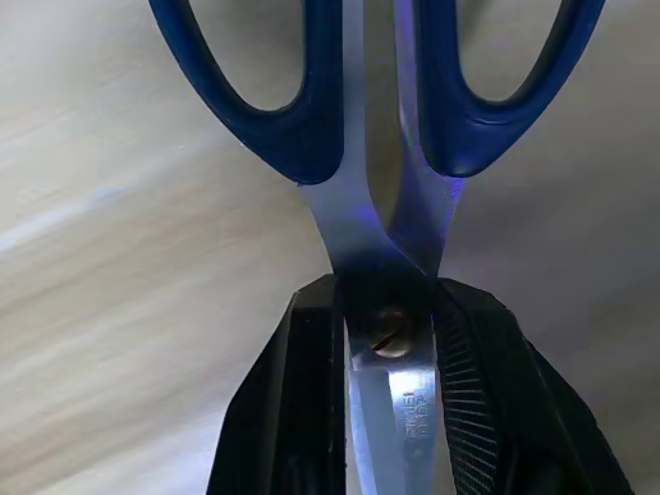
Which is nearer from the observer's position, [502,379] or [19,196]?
[502,379]

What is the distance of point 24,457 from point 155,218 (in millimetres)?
74

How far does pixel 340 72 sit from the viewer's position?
0.078 metres

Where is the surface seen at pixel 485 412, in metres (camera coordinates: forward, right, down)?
(0.064, 0.020, 0.022)

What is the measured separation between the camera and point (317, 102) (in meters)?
0.079

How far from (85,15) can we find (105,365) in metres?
0.089

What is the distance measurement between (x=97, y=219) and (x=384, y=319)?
0.265 feet

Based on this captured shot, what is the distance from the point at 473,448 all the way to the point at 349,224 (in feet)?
0.136

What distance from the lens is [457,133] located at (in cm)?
8.0

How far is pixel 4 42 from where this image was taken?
12.6 cm

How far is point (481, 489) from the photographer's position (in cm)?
6.7

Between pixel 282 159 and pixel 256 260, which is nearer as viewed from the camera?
pixel 282 159

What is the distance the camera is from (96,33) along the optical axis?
0.412ft

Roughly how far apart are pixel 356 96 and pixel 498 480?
0.059 metres

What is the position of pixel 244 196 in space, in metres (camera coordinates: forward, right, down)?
(0.128, -0.022, -0.013)

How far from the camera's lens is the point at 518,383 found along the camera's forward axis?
0.065 m

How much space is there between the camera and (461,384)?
0.248ft

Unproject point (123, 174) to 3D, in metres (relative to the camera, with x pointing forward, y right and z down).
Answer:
(0.129, -0.053, -0.019)

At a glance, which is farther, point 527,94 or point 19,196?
point 19,196

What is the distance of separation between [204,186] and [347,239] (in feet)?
0.175

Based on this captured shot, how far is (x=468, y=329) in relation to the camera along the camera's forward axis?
7.4cm
